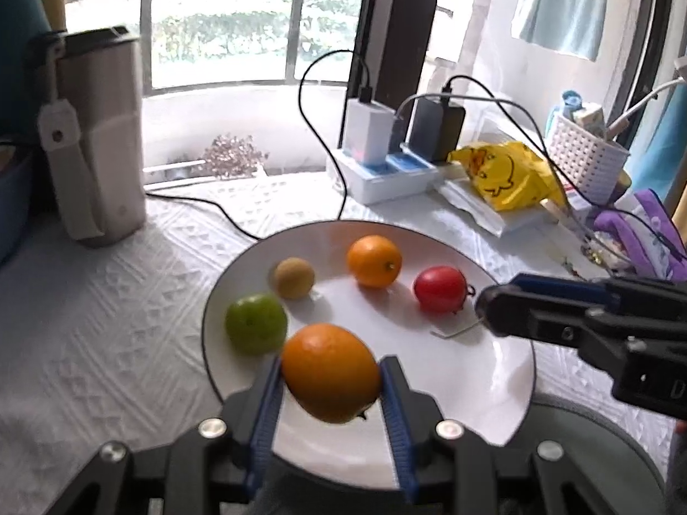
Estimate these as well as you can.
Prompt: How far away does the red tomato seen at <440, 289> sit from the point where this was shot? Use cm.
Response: 19.5 centimetres

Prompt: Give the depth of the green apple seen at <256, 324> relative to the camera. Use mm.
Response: 159 millimetres

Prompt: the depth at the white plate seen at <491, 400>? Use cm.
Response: 15.5 centimetres

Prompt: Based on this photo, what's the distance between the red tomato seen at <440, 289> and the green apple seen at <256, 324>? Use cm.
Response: 10.9 centimetres

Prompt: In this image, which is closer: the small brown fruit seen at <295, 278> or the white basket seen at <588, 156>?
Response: the small brown fruit

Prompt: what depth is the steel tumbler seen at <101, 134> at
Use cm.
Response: 16.9 centimetres

